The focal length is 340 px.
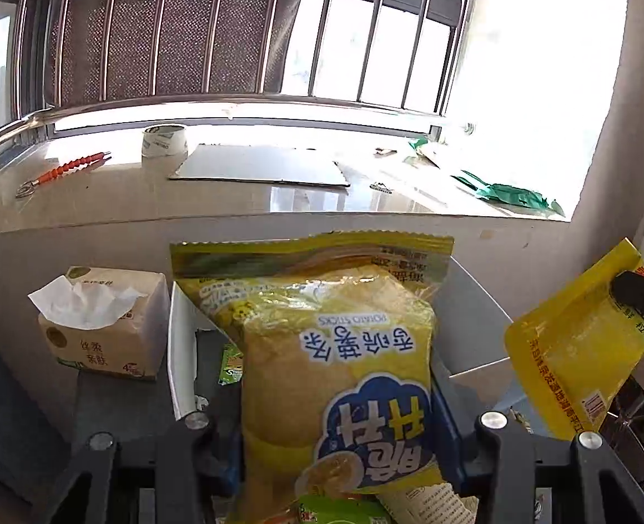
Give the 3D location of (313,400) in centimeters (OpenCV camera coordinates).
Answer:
(-0.2, 3.3, 7.8)

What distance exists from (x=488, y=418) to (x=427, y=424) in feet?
0.057

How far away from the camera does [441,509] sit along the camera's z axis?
179mm

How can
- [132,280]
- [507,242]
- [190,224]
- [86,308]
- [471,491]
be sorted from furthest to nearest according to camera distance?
[507,242] → [190,224] → [132,280] → [86,308] → [471,491]

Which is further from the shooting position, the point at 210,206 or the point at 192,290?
the point at 210,206

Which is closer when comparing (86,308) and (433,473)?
(433,473)

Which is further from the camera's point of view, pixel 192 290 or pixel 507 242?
pixel 507 242

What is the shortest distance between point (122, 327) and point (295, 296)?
25.8 centimetres

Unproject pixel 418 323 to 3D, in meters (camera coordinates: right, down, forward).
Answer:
(0.028, 0.018, 0.096)

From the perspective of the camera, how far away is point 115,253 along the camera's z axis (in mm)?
367

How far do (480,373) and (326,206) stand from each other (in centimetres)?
29.6

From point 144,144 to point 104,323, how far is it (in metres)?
0.434

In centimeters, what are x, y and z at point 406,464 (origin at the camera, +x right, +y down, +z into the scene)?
(2.3, 5.7, 8.2)

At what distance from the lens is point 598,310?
0.452 feet

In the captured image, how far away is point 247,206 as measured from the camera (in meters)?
0.421

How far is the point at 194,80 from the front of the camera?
670 mm

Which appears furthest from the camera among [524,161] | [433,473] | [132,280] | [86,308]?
[524,161]

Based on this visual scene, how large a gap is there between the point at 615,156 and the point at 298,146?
74.9 cm

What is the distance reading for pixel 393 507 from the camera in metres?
0.200

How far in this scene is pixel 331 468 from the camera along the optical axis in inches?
3.02

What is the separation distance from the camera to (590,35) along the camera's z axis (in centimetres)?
44.5

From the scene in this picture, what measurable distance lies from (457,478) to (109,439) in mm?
86

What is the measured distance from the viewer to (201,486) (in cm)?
5.8
